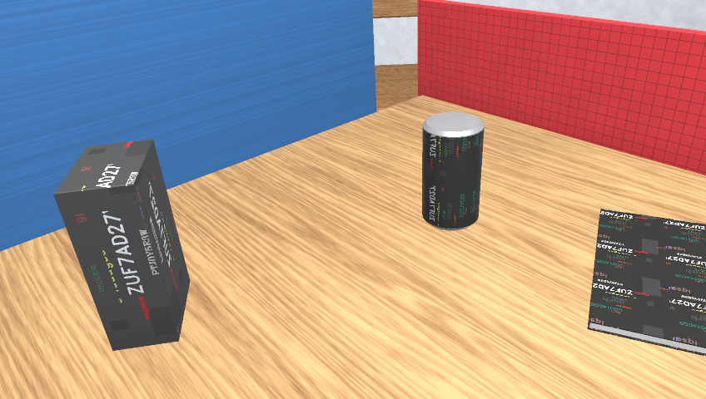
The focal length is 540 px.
> If I'm looking through this camera, how far away is the box near x=126, y=242?
43.4 cm from the camera.
> I want to know how far the spot at pixel x=122, y=374 is from the can near x=451, y=169.
Close to 37.0 cm.
> If I'm looking through this camera, how far away is the can near x=451, y=169?
That's 58.0 cm.
> Given 100 cm, is the spot at pixel x=653, y=253 nearer the camera than that? Yes or no?
Yes.
> Which is closest to the camera between the spot at pixel x=122, y=374 and the spot at pixel x=531, y=46?
The spot at pixel x=122, y=374.
